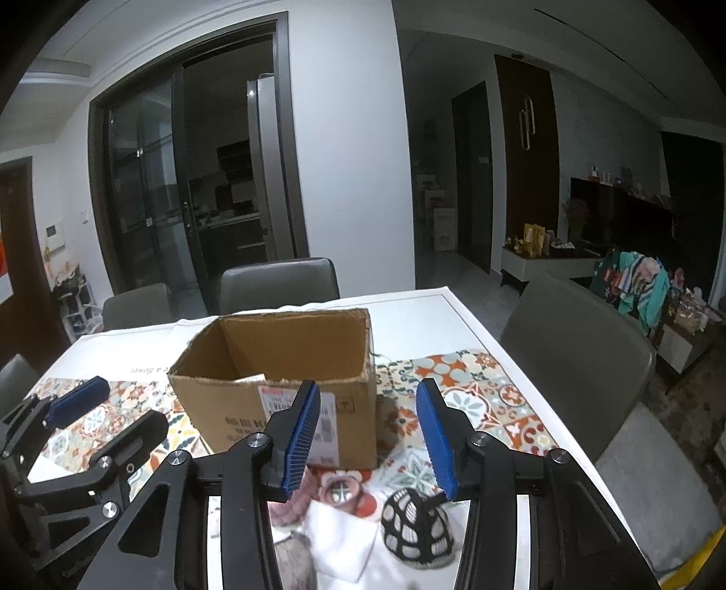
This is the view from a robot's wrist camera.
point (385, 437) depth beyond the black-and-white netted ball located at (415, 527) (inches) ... 6.6
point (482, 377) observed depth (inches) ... 17.0
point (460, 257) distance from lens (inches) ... 134.2
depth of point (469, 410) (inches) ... 14.7
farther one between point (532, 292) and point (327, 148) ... point (327, 148)
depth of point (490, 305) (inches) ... 86.0
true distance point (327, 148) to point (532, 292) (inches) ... 47.6
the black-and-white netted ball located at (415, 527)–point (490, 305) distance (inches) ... 88.5
